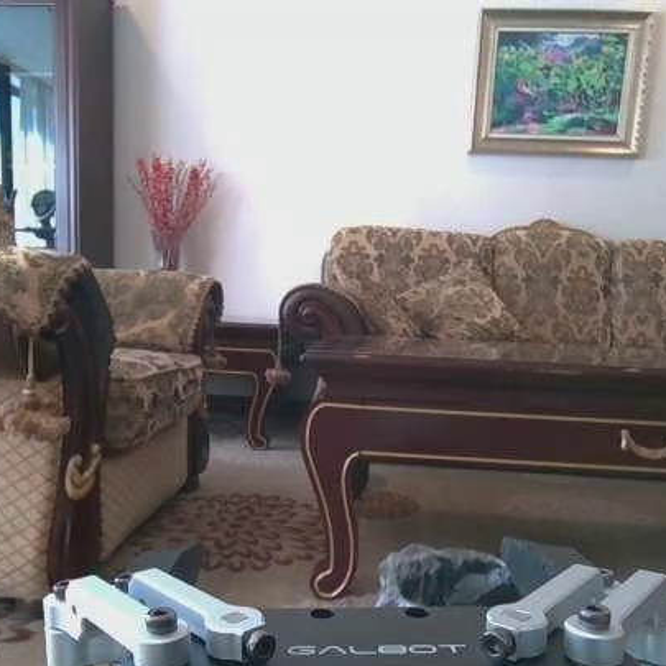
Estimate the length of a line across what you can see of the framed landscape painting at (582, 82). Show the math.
True span ≈ 76.6 cm
Edge pixels: (477, 80), (646, 84)
Apparent span = sqrt((646 - 477)^2 + (84 - 80)^2) = 169 px
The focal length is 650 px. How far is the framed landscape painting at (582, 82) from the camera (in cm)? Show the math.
Depth = focal length * true span / apparent span = 650 * 76.6 / 169 = 294.6 cm
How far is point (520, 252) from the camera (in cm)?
285.3
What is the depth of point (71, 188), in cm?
285.3
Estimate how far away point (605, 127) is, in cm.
298.3
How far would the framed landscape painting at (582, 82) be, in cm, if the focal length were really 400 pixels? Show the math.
Depth = focal length * true span / apparent span = 400 * 76.6 / 169 = 181.3 cm
